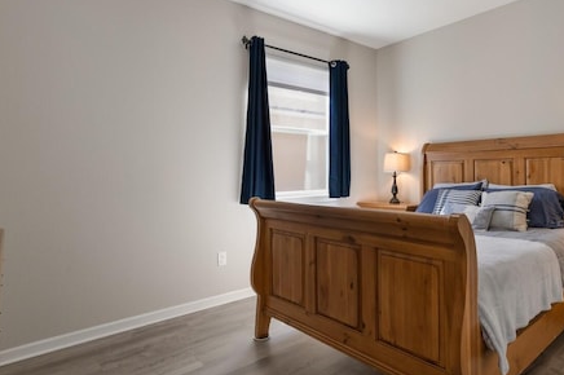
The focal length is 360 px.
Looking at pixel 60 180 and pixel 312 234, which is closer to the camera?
pixel 312 234

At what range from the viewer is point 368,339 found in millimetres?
1820

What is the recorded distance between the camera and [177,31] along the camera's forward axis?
3.14 meters

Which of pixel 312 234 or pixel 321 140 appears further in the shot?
pixel 321 140

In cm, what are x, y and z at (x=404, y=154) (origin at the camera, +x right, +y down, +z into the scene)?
(149, -40, 418)

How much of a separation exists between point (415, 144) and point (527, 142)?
131 centimetres

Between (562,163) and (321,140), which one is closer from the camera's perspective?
(562,163)

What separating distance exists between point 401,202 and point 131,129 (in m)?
3.06

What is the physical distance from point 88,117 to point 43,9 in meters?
0.74

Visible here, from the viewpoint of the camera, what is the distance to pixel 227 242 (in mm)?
3443

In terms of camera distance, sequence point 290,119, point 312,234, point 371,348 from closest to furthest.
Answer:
point 371,348, point 312,234, point 290,119

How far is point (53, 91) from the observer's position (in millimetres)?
2682

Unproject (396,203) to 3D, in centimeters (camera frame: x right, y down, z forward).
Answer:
(139, 19, 418)

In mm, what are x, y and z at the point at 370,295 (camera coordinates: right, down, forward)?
(458, 545, 1801)

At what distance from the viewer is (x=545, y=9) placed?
296 centimetres

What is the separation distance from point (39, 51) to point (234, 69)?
4.69 ft

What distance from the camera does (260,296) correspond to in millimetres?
2607

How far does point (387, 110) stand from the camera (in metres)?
4.54

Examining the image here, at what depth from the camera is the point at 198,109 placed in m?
3.26

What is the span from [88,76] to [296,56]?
6.42 ft

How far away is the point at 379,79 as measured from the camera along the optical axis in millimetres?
4609

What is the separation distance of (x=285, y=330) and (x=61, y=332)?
1.51 m

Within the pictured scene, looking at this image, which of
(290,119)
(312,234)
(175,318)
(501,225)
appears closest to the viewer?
(312,234)
